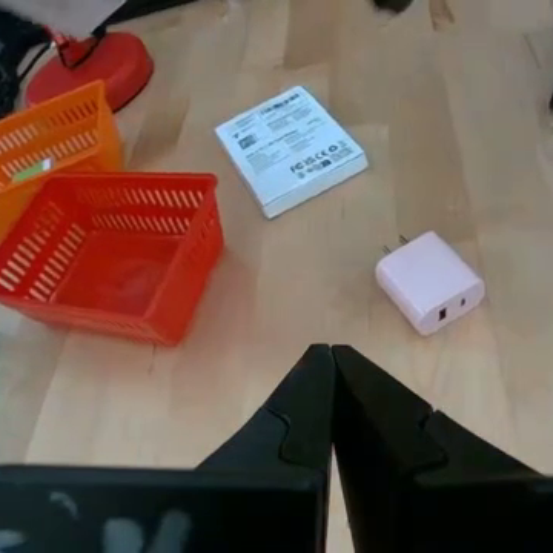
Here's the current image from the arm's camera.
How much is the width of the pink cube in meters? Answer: about 0.044m
